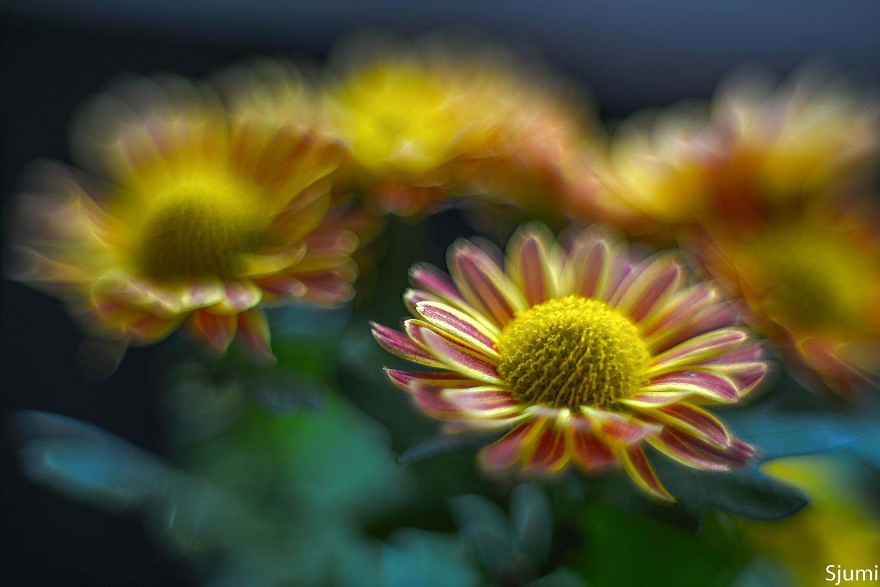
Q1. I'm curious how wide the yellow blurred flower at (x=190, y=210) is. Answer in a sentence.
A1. The breadth of the yellow blurred flower at (x=190, y=210) is about 50 millimeters.

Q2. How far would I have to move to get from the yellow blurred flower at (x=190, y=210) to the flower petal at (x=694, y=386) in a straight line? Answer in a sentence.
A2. As the crow flies, the yellow blurred flower at (x=190, y=210) to the flower petal at (x=694, y=386) is 80 millimeters.

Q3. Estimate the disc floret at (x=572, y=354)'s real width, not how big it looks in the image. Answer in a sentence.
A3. The span of the disc floret at (x=572, y=354) from edge to edge is 19 millimeters.

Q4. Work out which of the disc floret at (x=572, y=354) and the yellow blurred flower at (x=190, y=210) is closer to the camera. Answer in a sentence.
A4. Of the disc floret at (x=572, y=354) and the yellow blurred flower at (x=190, y=210), the one in front from the camera's view is the disc floret.

